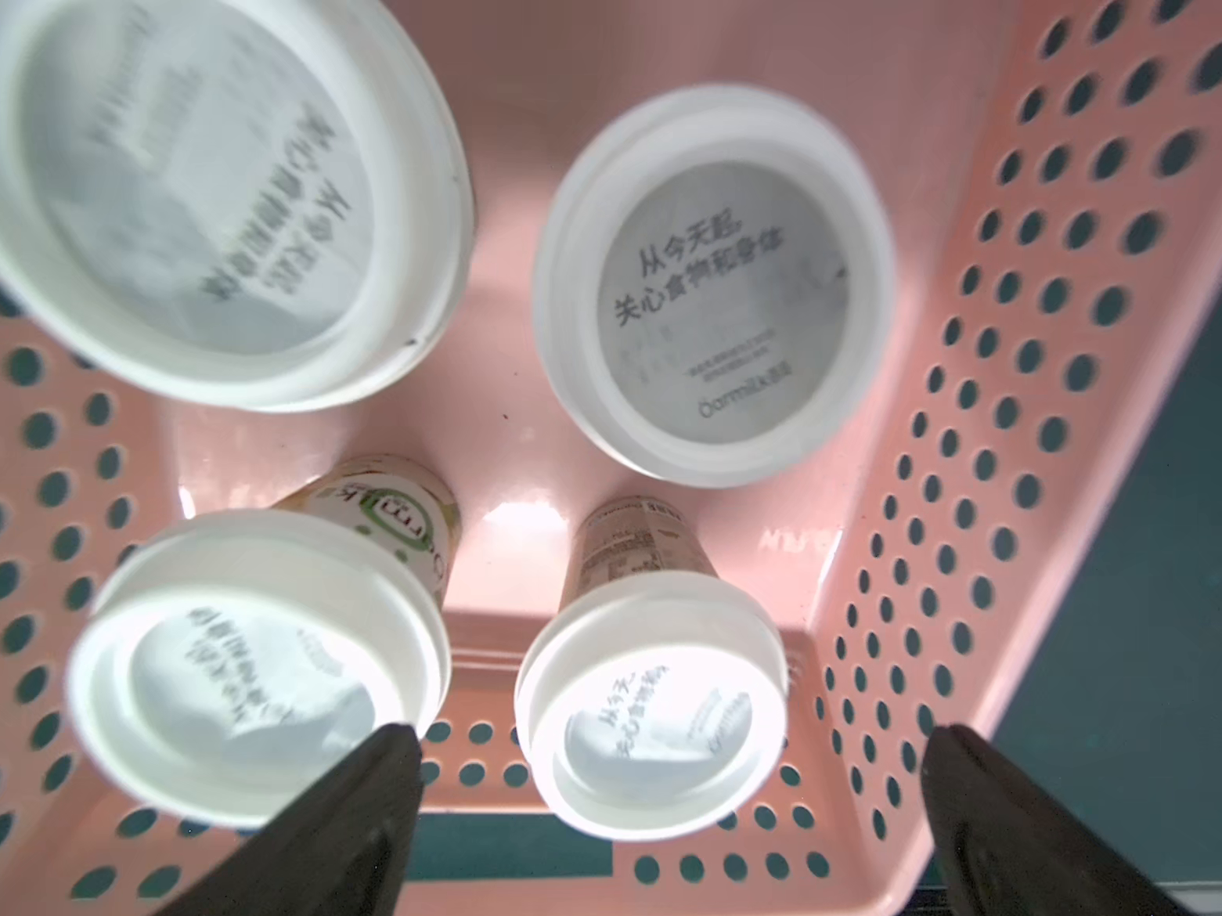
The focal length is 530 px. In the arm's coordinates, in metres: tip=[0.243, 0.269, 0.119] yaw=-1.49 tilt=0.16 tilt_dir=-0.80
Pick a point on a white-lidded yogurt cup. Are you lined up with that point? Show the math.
White-lidded yogurt cup: at (650, 699)
Spot straight below the gripper: (651, 652)
Offset right in the image ≈ 0.000 m
Offset up in the image ≈ -0.015 m
Image right, in the arm's axes = (cos(yaw), sin(yaw)) = (cos(-1.49), sin(-1.49)) = (0.081, -0.997)
Image up, in the arm's axes = (-sin(yaw), cos(yaw)) = (0.997, 0.081)
Move = offset right × image right + offset up × image up = 0.000 × (0.081, -0.997) + (-0.015) × (0.997, 0.081) = (-0.015, -0.001) m
Target = tip + move = (0.243, 0.269) + (-0.015, -0.001) = (0.228, 0.268) m
Distance to move = √((-0.015)² + (-0.001)²) = 0.015 m
Lined up (within 0.02 m)? 0.015 < 0.02, so yes
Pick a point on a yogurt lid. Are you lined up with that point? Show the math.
Yogurt lid: at (264, 640)
Spot straight below the gripper: (651, 652)
Offset right in the image ≈ -0.086 m
Offset up in the image ≈ 0.004 m
Image right, in the arm's axes = (cos(yaw), sin(yaw)) = (cos(-1.49), sin(-1.49)) = (0.081, -0.997)
Image up, in the arm's axes = (-sin(yaw), cos(yaw)) = (0.997, 0.081)
Move = offset right × image right + offset up × image up = -0.086 × (0.081, -0.997) + 0.004 × (0.997, 0.081) = (-0.003, 0.086) m
Target = tip + move = (0.243, 0.269) + (-0.003, 0.086) = (0.240, 0.355) m
Distance to move = √((-0.003)² + 0.086²) = 0.086 m
Lined up (within 0.02 m)? 0.086 ≥ 0.02, so no
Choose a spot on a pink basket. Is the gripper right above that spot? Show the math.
Pink basket: at (1078, 135)
Spot straight below the gripper: (651, 652)
Offset right in the image ≈ 0.118 m
Offset up in the image ≈ 0.108 m
Image right, in the arm's axes = (cos(yaw), sin(yaw)) = (cos(-1.49), sin(-1.49)) = (0.081, -0.997)
Image up, in the arm's axes = (-sin(yaw), cos(yaw)) = (0.997, 0.081)
Move = offset right × image right + offset up × image up = 0.118 × (0.081, -0.997) + 0.108 × (0.997, 0.081) = (0.117, -0.109) m
Target = tip + move = (0.243, 0.269) + (0.117, -0.109) = (0.360, 0.160) m
Distance to move = √(0.117² + (-0.109)²) = 0.160 m
Lined up (within 0.02 m)? 0.160 ≥ 0.02, so no
